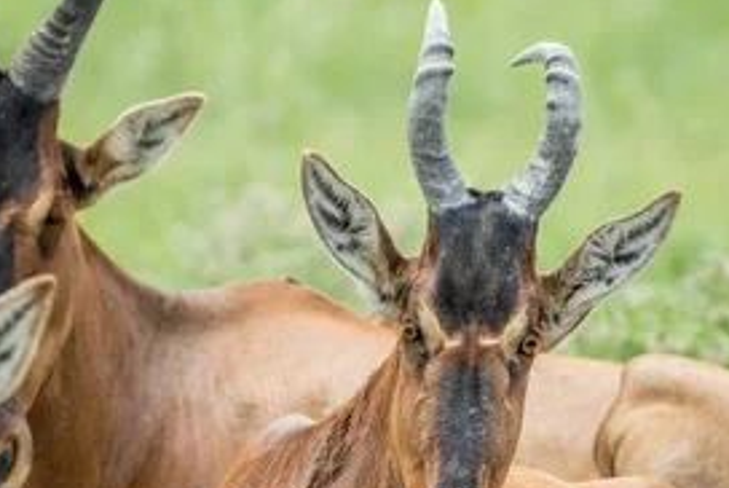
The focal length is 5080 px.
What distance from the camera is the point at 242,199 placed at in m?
32.3

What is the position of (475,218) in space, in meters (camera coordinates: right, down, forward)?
(0.39, -0.09, 17.76)

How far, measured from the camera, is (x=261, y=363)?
22118mm

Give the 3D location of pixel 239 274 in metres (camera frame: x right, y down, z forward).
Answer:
(-0.72, 0.18, 29.33)

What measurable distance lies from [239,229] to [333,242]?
36.3ft

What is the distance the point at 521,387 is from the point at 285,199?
14.4 meters

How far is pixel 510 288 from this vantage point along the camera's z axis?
688 inches

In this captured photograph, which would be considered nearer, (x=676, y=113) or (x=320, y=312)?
(x=320, y=312)

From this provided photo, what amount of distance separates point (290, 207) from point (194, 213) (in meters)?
2.74

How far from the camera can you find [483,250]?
1757cm

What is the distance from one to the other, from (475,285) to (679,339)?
26.9ft

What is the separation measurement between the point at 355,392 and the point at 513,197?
244 centimetres

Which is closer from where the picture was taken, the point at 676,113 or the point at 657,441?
the point at 657,441

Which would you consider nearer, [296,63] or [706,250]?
[706,250]

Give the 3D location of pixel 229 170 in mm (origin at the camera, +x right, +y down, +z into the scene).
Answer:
(-964, -525, 36198)

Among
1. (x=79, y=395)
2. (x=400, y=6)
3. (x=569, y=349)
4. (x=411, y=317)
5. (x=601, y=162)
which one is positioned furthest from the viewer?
(x=400, y=6)

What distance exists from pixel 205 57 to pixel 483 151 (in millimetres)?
4482

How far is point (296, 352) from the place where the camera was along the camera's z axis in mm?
22213

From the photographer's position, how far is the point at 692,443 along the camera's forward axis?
21292 mm

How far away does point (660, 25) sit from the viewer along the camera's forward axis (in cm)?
4486

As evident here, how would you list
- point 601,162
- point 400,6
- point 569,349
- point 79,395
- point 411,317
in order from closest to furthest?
point 411,317
point 79,395
point 569,349
point 601,162
point 400,6

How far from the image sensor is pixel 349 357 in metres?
22.1

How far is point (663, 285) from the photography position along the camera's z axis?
29789mm
